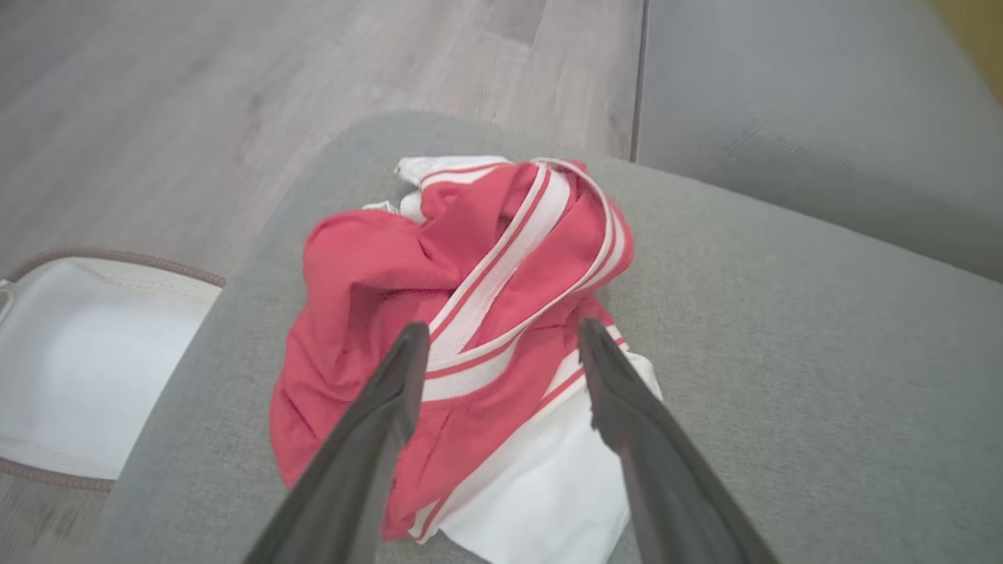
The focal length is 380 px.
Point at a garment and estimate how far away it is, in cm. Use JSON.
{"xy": [470, 298], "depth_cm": 18.5}
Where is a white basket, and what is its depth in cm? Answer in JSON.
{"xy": [78, 352], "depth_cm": 42.7}
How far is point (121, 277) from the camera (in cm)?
43.9
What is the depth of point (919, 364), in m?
0.265
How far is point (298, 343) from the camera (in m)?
0.193
